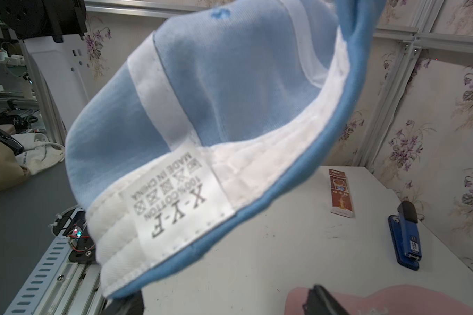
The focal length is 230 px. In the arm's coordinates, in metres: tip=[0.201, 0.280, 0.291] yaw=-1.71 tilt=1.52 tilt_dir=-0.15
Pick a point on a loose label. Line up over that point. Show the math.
Loose label: at (176, 195)
Spot straight below the gripper: (221, 297)
Error right in the image ≈ -0.020 m
Error up in the image ≈ 0.011 m
Image right, in the arm's axes = (cos(yaw), sin(yaw)) = (cos(-1.71), sin(-1.71)) = (-0.139, -0.990)
Image up, in the arm's axes = (-sin(yaw), cos(yaw)) = (0.990, -0.139)
Move = error right × image right + error up × image up = -0.020 × (-0.139, -0.990) + 0.011 × (0.990, -0.139) = (0.014, 0.018) m
New position = tip + move = (0.201, 0.280) + (0.014, 0.018) = (0.215, 0.298) m
Distance to move = √(0.014² + 0.018²) = 0.023 m
Lined up to begin with (within 0.02 m)? 0.023 ≥ 0.02, so no
